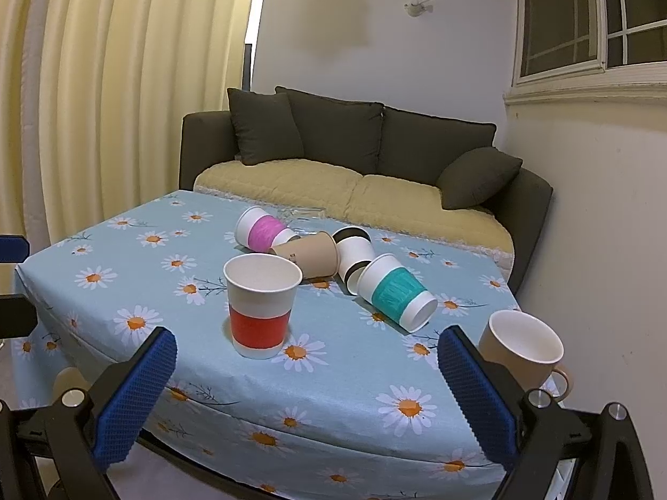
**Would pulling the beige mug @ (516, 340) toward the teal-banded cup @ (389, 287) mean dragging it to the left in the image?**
yes

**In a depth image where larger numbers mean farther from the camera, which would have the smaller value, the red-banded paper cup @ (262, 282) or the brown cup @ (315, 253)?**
the red-banded paper cup

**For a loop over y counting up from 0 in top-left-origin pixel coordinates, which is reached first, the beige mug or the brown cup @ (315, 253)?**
the brown cup

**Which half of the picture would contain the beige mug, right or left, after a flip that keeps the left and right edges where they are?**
right

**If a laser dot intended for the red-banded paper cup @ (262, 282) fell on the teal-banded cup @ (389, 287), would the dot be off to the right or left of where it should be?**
right

